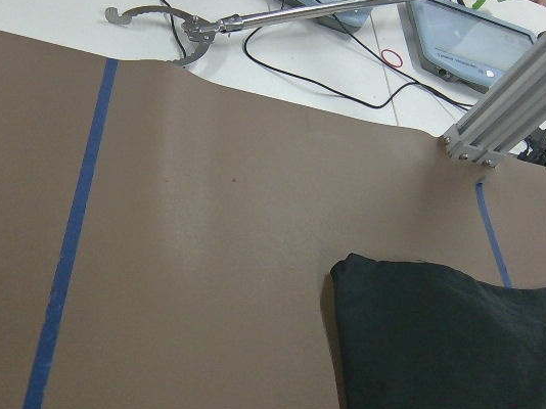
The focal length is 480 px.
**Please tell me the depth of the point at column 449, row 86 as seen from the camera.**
32.7 inches.

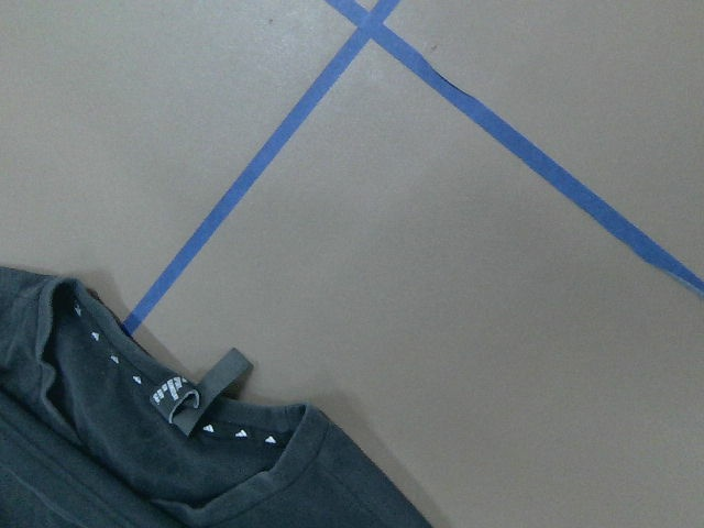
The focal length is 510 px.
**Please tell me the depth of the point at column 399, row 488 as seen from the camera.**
10.8 inches.

